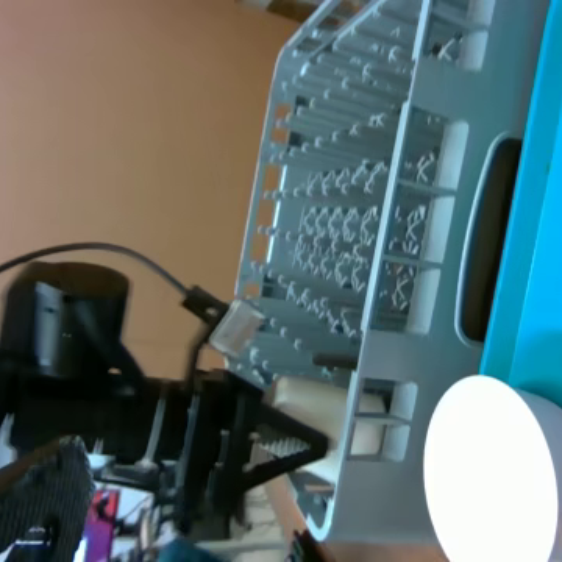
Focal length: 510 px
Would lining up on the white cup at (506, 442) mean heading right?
Yep.
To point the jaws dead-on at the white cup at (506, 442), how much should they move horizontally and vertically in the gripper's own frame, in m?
0.099 meters right, 0.133 meters down.
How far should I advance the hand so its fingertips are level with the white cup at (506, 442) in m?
~0.152 meters.
